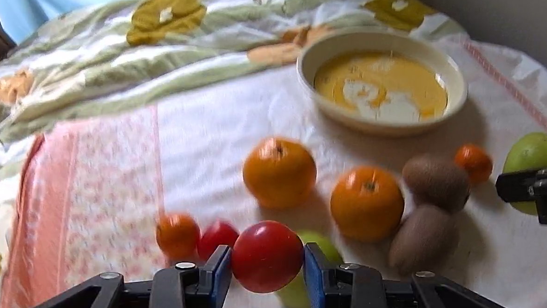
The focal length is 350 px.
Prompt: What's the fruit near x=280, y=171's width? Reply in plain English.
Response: Around 5.8 cm, I'd say.

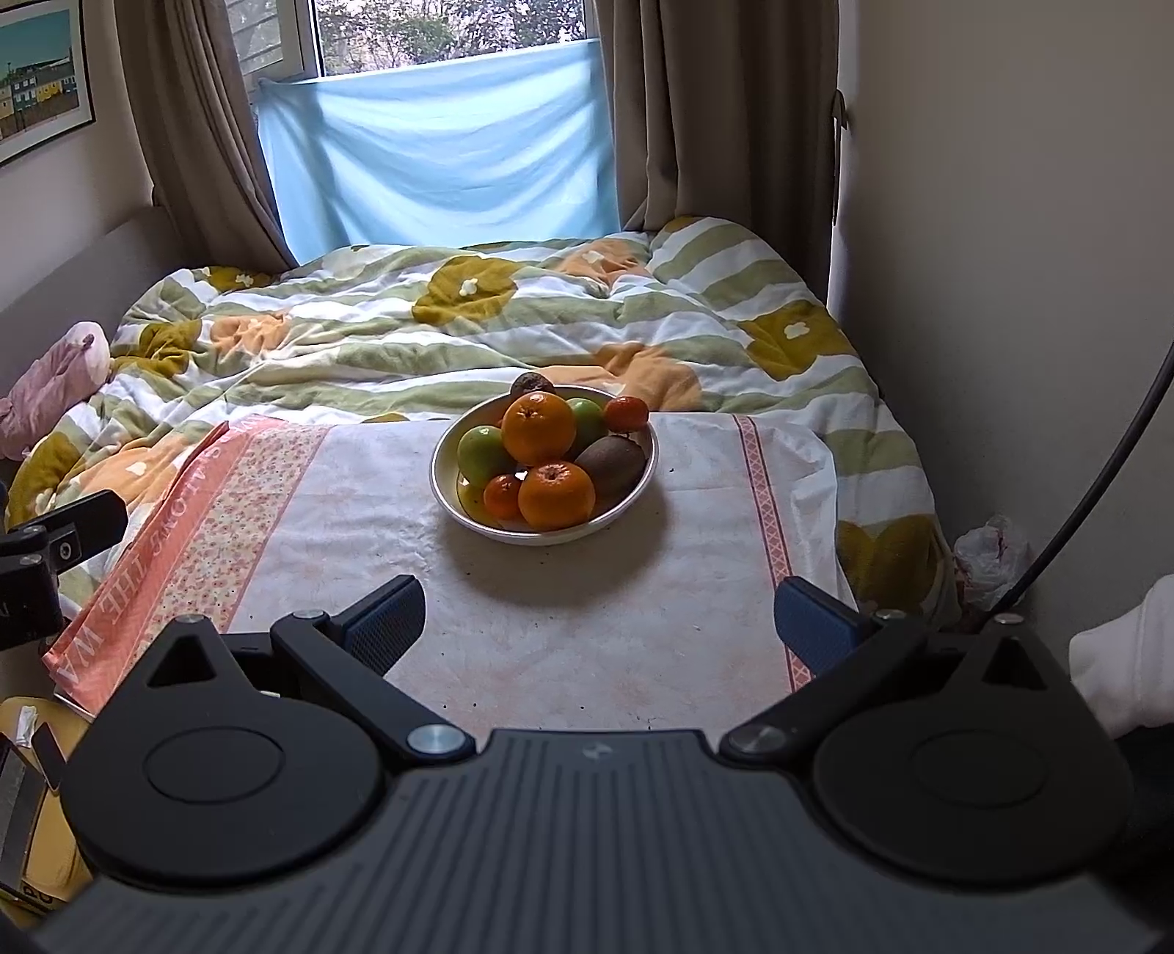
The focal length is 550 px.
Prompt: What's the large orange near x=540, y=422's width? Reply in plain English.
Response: Around 6.0 cm, I'd say.

